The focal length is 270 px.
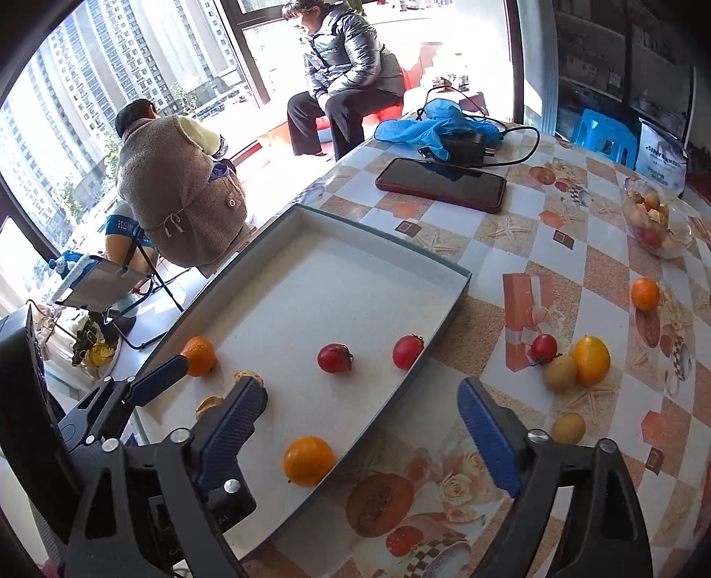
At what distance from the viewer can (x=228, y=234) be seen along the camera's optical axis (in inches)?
33.24

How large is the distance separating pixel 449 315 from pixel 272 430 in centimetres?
16.1

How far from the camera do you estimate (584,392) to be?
5.94 inches

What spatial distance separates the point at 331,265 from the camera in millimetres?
270

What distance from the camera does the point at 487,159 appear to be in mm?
328

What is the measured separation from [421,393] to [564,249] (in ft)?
0.688

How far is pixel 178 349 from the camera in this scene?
24.4 cm

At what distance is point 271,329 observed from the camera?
0.799 ft

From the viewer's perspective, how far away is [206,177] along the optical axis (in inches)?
28.36

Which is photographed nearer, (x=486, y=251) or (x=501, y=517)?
(x=501, y=517)

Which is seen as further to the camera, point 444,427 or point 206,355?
point 206,355

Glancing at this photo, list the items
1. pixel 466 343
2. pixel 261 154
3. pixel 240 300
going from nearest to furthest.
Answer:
pixel 466 343
pixel 240 300
pixel 261 154

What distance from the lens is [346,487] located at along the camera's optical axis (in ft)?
0.531

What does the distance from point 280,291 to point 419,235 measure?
0.503 feet

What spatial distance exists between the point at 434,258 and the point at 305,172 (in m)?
1.551

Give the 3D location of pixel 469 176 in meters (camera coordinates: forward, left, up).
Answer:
(0.301, -0.141, 0.161)

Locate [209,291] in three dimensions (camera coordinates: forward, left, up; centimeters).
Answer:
(25.1, 15.3, 1.3)

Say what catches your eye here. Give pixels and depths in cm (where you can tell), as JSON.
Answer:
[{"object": "yellow tomato", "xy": [590, 359], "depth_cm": 14.0}, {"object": "red tomato", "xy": [543, 347], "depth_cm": 16.5}, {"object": "dark phone", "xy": [440, 183], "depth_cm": 30.3}, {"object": "mandarin", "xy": [645, 294]}, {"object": "blue cloth", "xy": [433, 122], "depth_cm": 31.5}, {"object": "yellow-orange tomato", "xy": [308, 460], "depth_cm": 14.9}]
